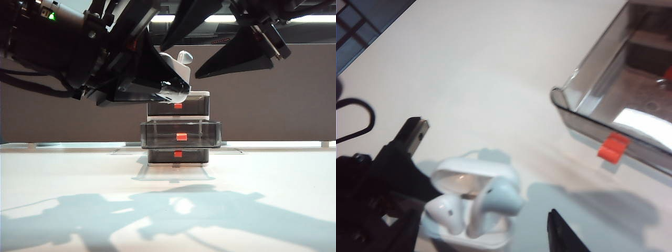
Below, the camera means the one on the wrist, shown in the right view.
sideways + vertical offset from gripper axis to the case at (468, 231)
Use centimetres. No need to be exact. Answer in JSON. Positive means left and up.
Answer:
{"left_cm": 1, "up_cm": -1}
